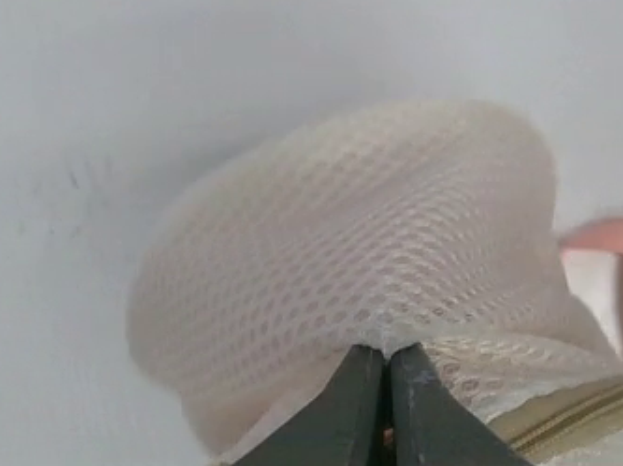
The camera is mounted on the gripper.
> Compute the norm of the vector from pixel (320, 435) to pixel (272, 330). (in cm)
7.8 cm.
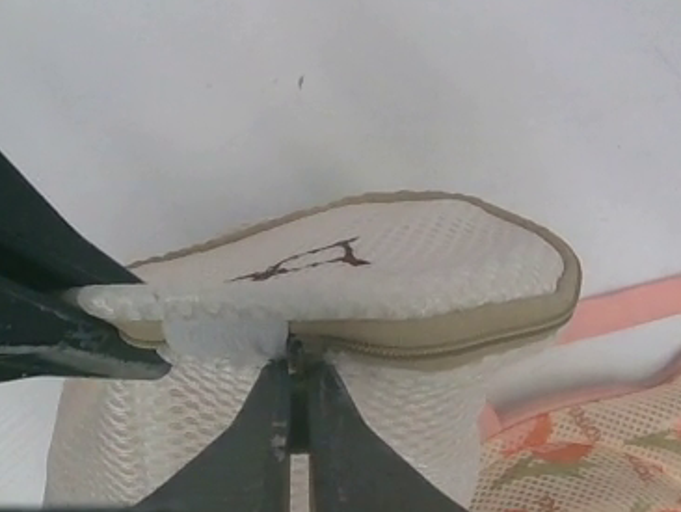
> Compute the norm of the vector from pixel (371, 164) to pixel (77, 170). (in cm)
15.8 cm.
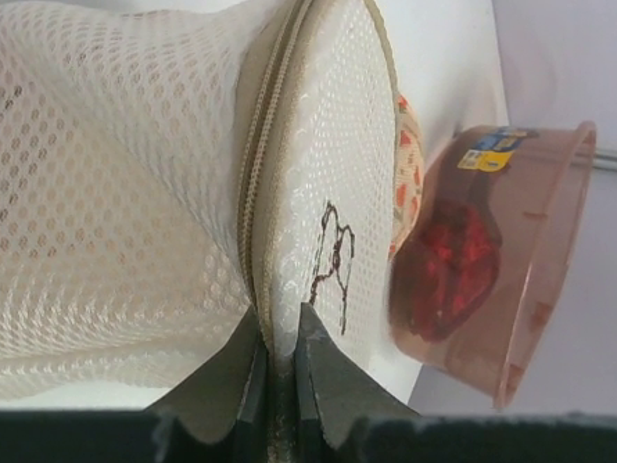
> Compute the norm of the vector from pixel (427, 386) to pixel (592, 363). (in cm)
26.0 cm.
